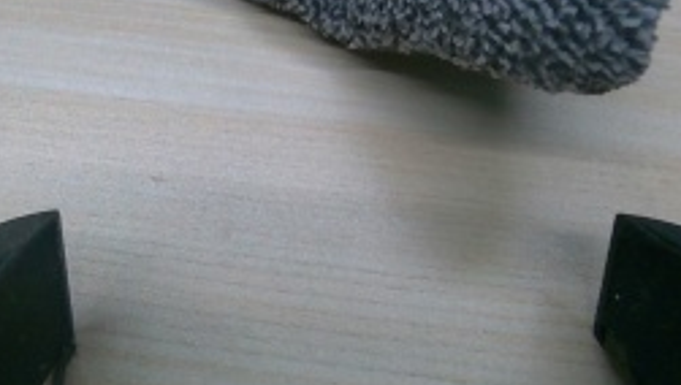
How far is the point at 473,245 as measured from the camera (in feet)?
0.367

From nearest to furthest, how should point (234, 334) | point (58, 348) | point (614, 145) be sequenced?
point (58, 348)
point (234, 334)
point (614, 145)

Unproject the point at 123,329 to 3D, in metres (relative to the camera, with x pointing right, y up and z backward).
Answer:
(-0.037, -0.024, -0.097)

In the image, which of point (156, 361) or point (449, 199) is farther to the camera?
point (449, 199)

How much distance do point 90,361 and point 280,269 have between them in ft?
0.118

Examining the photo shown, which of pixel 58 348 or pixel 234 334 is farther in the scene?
pixel 234 334

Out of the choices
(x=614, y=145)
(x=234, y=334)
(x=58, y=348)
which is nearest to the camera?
(x=58, y=348)

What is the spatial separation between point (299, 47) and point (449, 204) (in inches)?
1.88

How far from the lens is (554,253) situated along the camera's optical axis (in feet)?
0.371

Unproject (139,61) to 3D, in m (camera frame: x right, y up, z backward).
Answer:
(-0.044, 0.029, -0.125)

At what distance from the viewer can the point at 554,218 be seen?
117mm

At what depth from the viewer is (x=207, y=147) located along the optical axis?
4.55 inches

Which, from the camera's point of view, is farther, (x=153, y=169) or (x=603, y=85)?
(x=153, y=169)

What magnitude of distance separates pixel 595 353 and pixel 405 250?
0.118 ft

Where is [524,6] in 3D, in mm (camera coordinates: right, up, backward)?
(27, 27, -89)

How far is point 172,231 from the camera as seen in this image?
10.7cm

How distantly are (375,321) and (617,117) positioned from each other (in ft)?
0.229

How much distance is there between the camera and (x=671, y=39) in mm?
143

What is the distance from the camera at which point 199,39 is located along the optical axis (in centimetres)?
12.9

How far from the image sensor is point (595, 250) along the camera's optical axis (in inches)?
4.50

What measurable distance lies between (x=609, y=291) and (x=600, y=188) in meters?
0.033

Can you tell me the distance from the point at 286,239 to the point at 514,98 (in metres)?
0.059

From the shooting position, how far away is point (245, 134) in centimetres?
11.8
